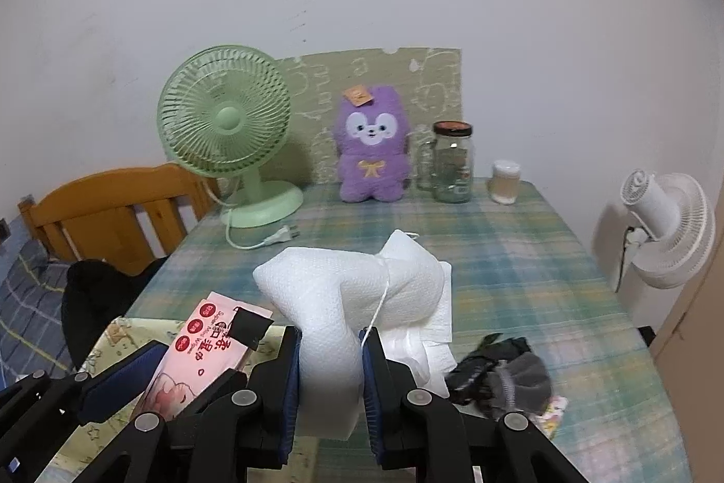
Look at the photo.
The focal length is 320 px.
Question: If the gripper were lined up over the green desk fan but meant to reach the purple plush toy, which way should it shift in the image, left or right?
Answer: Right

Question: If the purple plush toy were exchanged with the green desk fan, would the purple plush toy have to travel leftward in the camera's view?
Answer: Yes

